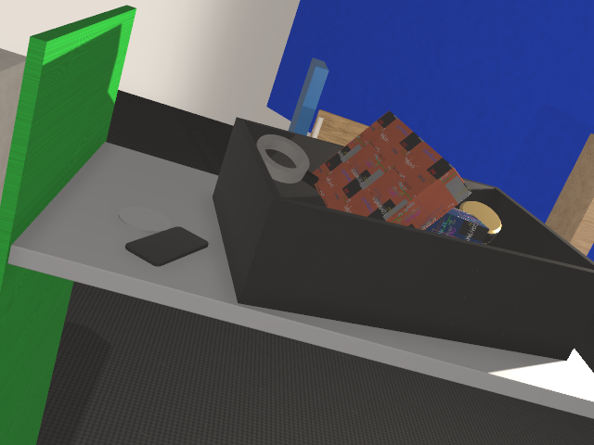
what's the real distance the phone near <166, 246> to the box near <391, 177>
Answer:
~37.7 cm
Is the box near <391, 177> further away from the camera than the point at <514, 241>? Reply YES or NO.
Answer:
NO
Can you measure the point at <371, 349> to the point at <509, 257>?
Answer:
~26.0 cm
